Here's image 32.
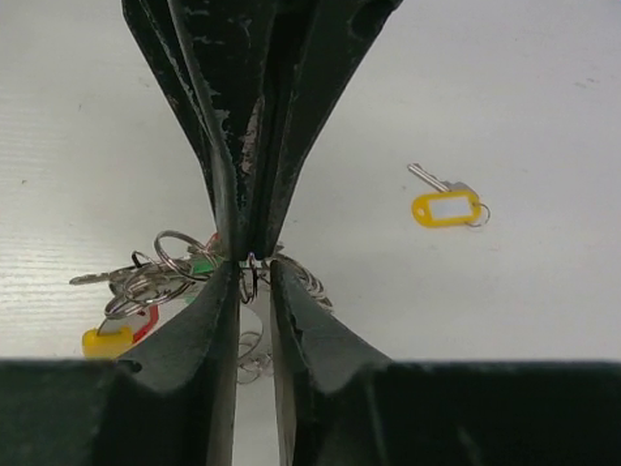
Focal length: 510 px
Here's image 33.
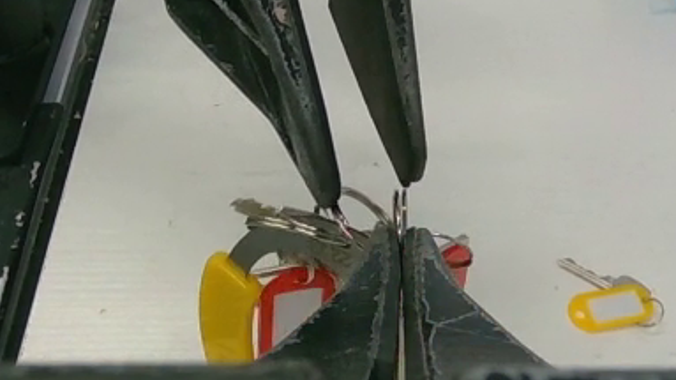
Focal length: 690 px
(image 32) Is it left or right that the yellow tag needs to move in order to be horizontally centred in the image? left
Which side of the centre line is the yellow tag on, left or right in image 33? right
